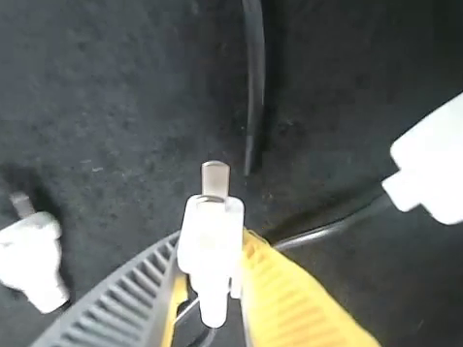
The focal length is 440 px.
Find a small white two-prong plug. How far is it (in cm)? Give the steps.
Position in the image: (20, 254)
Edges: (1, 281), (53, 216)
Size in the image = √((53 - 1)² + (281 - 216)²) = 83 px
Actual size ≈ 2.7 cm
Distance from the camera = focal length · actual size / size in the image = 440 · 2.7 / 83 = 14.3 cm
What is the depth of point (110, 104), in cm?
13.3
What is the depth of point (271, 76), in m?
0.130
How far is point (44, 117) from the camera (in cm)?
13.5
